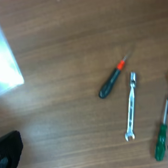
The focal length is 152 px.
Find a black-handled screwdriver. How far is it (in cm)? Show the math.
Pixel: (109, 81)
Edge pixels: (100, 97), (133, 48)
Apparent size = √((133 − 100)² + (97 − 48)²) = 59 px
Real size ≈ 14.4 cm
Distance = focal length × real size / apparent size = 152 × 14.4 / 59 = 37.1 cm
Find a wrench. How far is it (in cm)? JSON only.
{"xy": [130, 107], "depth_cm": 33.7}
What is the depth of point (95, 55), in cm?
37.4
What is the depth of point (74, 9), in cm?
40.6
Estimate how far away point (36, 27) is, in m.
0.414
